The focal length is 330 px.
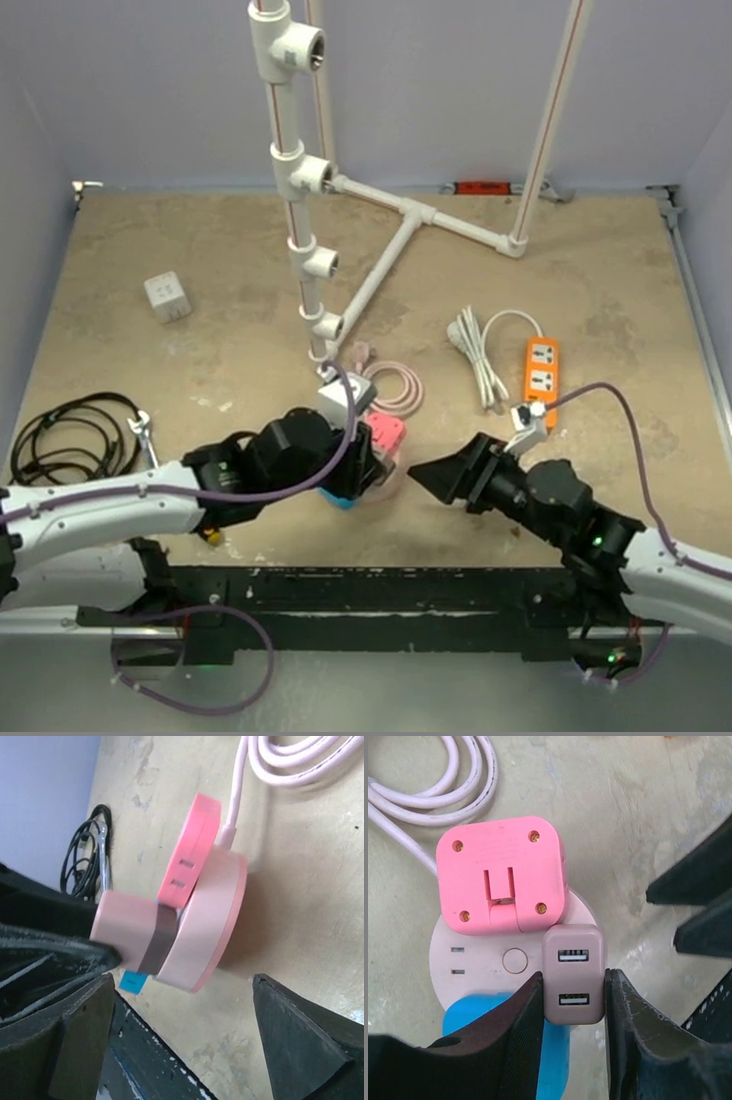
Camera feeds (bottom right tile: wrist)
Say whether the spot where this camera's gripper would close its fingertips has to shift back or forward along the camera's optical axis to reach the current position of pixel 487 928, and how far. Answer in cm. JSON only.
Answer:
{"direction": "forward", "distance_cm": 2.2}

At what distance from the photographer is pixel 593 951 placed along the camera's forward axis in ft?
0.429

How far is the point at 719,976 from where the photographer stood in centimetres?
27.6

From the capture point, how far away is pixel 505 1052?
0.074 m

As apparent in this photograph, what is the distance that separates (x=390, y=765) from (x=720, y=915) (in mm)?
229

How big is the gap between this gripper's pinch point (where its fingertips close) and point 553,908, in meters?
0.035

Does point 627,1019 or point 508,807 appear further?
point 508,807

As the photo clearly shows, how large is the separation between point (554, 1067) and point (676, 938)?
0.290 feet

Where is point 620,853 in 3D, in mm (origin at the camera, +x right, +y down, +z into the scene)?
(59, -53, 267)

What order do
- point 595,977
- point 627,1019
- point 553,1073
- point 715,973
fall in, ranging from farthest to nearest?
point 715,973, point 553,1073, point 595,977, point 627,1019

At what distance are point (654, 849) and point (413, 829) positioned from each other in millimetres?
186

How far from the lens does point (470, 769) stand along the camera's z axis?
0.248 m

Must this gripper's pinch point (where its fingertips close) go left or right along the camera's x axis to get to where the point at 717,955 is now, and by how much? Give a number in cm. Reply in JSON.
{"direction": "right", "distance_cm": 6.1}

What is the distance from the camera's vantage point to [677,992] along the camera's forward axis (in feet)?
0.867

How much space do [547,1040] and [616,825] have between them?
0.184m

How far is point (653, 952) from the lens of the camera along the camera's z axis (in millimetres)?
263

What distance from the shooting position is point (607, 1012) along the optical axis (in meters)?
0.131

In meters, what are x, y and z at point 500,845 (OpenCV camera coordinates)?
(-0.024, -0.036, 0.167)

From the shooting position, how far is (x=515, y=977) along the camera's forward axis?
0.177 m

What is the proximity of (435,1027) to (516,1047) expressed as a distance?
0.157 meters

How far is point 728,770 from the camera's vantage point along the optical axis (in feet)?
1.008

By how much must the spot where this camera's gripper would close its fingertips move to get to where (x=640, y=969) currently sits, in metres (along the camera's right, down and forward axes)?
(0.060, 0.016, 0.111)

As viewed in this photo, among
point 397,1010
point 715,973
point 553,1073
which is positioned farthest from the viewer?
point 715,973

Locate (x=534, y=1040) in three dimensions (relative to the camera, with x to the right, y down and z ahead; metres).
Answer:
(-0.005, 0.041, 0.109)

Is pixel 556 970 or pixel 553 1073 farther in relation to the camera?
pixel 553 1073

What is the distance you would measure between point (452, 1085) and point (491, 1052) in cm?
1.9

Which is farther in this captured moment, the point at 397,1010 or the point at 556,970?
the point at 397,1010
